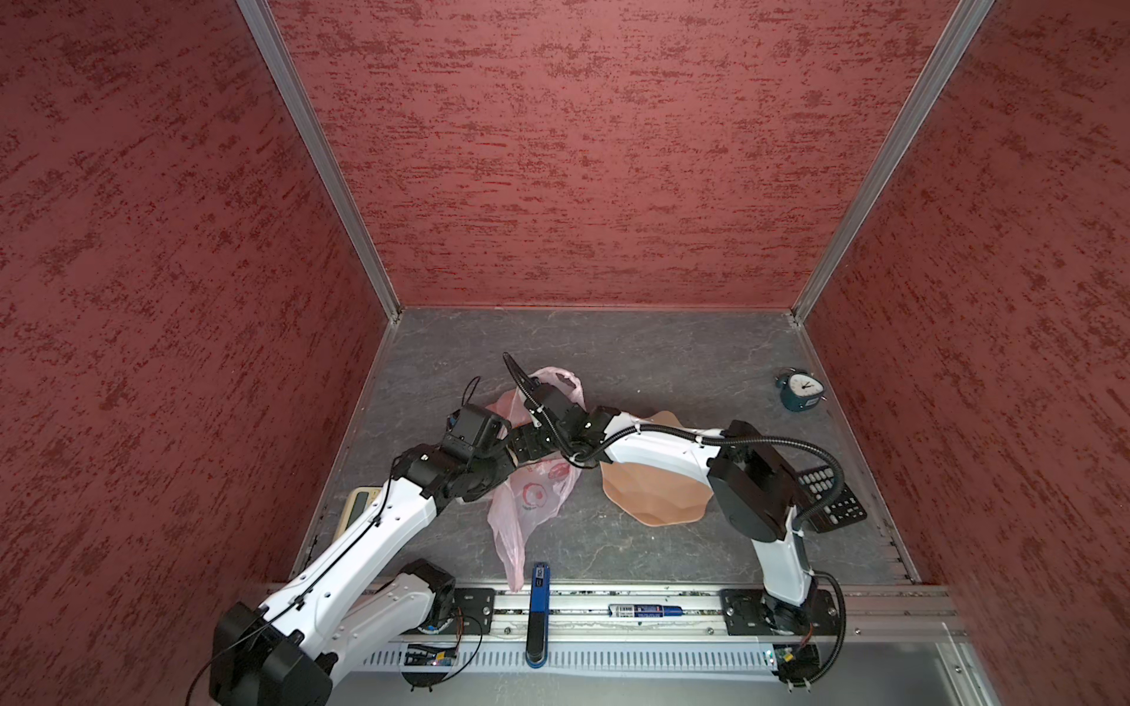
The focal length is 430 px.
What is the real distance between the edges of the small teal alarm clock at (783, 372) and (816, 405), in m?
0.104
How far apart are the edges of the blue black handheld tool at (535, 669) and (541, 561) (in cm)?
15.6
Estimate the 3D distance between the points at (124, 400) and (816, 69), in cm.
119.2
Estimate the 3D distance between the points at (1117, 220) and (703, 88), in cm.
62.1
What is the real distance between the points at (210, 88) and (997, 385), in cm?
132.0
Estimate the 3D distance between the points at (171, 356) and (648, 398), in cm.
87.4
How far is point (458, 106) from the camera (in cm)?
84.3
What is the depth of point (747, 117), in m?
0.858
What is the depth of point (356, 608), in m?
0.544
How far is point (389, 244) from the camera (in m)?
1.105
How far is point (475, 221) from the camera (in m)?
1.046
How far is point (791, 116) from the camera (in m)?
0.857
